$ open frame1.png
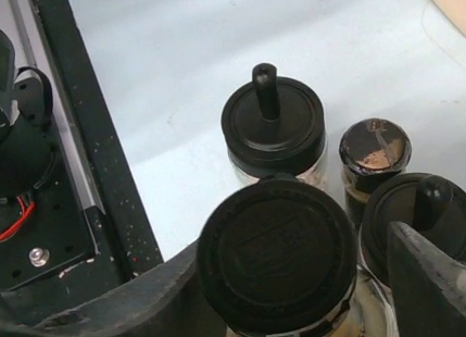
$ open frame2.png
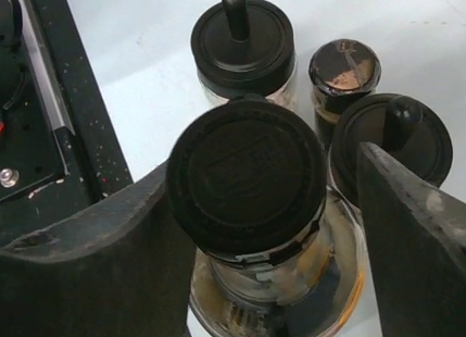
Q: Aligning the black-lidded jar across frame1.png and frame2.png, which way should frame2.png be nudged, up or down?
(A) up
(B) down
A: (B) down
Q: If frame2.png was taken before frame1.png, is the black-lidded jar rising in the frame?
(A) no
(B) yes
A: (A) no
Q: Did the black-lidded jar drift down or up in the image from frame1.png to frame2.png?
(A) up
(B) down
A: (A) up
